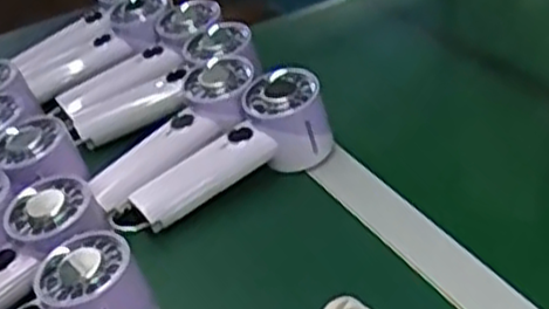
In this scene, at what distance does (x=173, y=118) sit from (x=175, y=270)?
148mm

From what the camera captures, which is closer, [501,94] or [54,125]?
[54,125]

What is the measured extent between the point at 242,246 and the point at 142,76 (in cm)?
24.7

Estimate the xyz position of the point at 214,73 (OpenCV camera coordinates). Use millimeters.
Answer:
(-52, -71, 751)

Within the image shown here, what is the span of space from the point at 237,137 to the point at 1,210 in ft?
0.623

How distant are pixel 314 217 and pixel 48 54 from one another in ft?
1.270

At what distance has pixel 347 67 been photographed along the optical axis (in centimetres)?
122.3

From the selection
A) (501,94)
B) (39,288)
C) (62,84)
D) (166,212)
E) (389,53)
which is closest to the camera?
(39,288)

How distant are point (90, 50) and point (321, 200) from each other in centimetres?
33.9

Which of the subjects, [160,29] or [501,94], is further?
[501,94]

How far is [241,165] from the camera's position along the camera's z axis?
700mm

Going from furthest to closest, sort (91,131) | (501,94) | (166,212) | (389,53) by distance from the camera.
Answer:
(501,94)
(389,53)
(91,131)
(166,212)

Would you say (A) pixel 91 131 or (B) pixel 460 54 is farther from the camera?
(B) pixel 460 54

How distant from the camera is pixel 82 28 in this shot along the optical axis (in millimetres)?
948

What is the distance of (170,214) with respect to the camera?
0.674 meters

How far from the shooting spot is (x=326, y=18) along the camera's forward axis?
1.154 m

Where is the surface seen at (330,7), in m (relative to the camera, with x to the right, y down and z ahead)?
(0.075, -0.195, 1.146)

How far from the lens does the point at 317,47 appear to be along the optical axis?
3.825 feet

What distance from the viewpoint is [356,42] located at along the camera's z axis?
1214mm

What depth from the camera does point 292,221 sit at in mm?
691

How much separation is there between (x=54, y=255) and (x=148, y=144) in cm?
18.5

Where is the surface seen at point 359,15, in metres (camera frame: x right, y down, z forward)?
(0.119, -0.193, 1.193)

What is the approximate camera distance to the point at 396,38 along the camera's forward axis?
1.252 meters
